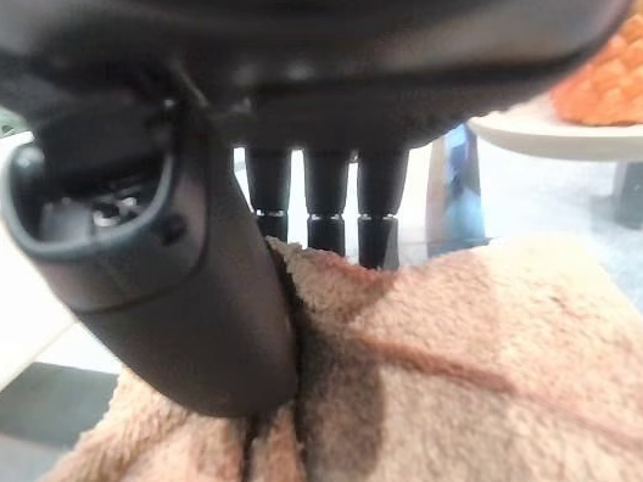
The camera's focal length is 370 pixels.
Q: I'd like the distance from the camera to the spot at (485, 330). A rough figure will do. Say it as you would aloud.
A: Eight centimetres.
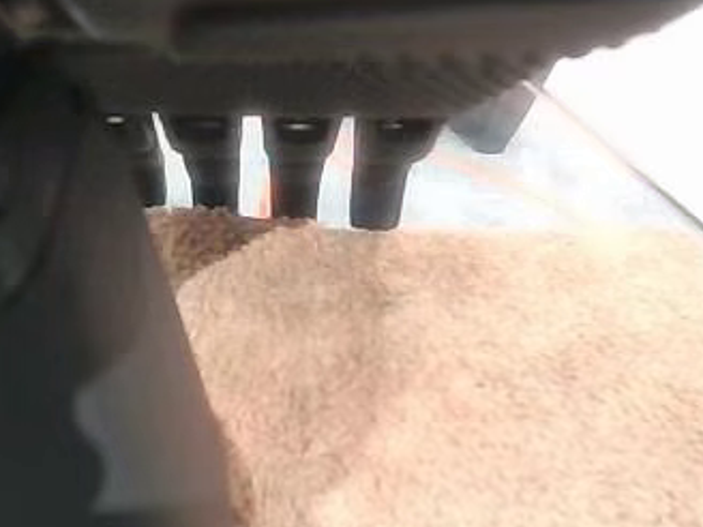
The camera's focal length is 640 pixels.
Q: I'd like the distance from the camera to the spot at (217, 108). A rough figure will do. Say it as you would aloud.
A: Eight centimetres.
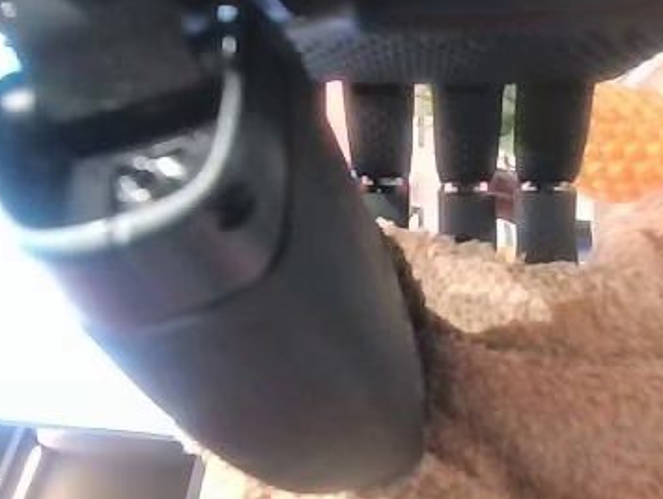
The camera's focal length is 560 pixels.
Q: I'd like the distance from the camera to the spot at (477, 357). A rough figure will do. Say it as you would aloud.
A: Eight centimetres.
